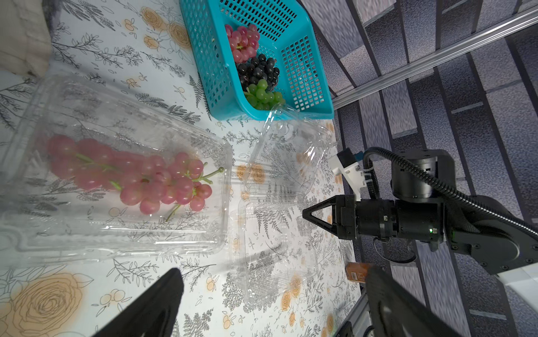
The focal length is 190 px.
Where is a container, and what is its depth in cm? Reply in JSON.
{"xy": [60, 222], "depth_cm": 16.9}
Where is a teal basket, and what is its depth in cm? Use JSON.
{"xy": [281, 19], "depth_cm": 44.8}
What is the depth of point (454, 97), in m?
0.620
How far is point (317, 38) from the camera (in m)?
0.556
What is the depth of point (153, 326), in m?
0.076
